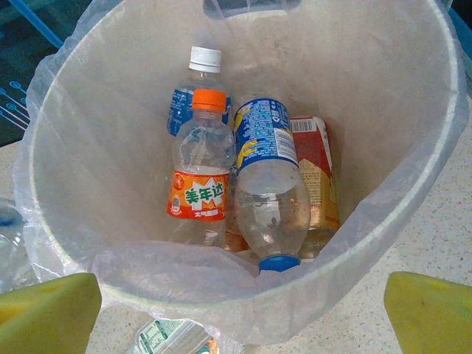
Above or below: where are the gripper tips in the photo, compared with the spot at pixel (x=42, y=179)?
In the photo, the gripper tips are below the spot at pixel (x=42, y=179).
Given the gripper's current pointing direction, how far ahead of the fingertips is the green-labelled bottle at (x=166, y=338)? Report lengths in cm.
About 16.1 cm, forward only.
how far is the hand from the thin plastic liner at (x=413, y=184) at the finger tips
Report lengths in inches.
About 3.2 in.
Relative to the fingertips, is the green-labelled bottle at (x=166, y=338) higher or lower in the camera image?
In the camera image, the green-labelled bottle at (x=166, y=338) appears lower than the fingertips.
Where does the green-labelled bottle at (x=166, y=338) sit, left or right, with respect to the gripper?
Looks like left.
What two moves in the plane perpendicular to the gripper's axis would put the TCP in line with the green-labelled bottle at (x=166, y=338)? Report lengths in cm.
Move 8.9 cm to the left and 25.7 cm down.
